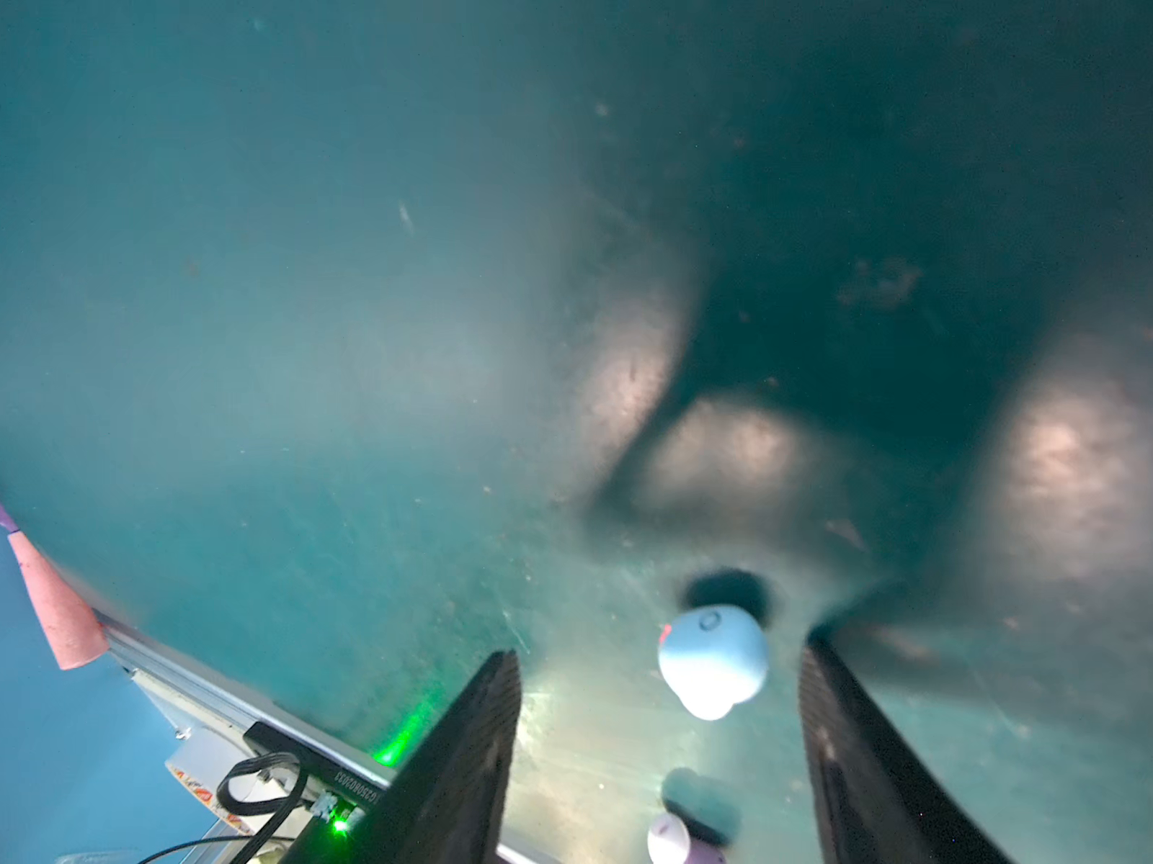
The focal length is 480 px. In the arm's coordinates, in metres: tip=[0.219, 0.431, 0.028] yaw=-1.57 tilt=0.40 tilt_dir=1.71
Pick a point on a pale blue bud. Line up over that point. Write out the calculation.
Pale blue bud: pixel (712, 658)
Where the gripper would land: (670, 620)
Error right in the picture ≈ 0.012 m
Error up in the picture ≈ 0.012 m (as if seen from straight overhead; perspective puts the point's pixel below the landing spot)
Picture right, in the arm's axes = (cos(yaw), sin(yaw)) = (cos(-1.57), sin(-1.57)) = (0.001, -1.000)
Picture up, in the arm's axes = (-sin(yaw), cos(yaw)) = (1.000, 0.001)
Move = error right × picture right + error up × picture up = 0.012 × (0.001, -1.000) + 0.012 × (1.000, 0.001) = (0.012, -0.012) m
New position = tip + move = (0.219, 0.431) + (0.012, -0.012) = (0.231, 0.419) m
Length of the move = √(0.012² + (-0.012)²) = 0.017 m
Lined up to begin with (within 0.02 m)? 0.017 < 0.02, so yes
